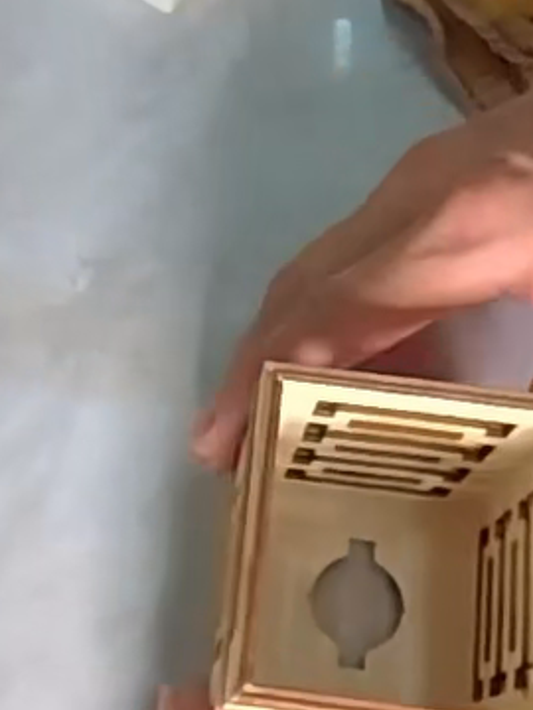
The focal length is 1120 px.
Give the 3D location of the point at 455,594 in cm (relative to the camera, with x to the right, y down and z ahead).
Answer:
(4.7, 6.1, 29.4)

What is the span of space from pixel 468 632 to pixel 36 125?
0.195 metres

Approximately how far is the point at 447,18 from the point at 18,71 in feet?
0.447

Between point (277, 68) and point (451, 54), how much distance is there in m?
0.054

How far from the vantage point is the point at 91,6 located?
36.9 cm

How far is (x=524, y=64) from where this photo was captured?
34.7 centimetres

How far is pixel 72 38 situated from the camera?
1.181 feet

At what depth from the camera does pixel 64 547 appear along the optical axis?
29.4cm

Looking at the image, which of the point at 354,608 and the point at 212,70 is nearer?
the point at 354,608

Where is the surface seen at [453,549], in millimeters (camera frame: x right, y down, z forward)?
(47, 50, 298)

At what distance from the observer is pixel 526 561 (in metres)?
0.255

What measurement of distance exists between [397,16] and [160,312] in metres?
0.130

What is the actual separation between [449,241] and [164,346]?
0.321ft

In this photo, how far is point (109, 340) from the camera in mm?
318

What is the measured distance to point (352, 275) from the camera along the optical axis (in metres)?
0.261

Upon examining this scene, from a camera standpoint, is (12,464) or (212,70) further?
(212,70)

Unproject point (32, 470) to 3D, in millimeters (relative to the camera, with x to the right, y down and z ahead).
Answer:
(-64, 31, 301)

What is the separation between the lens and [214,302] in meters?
0.325

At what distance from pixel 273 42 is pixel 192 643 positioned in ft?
0.640

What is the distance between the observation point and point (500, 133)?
0.264 metres
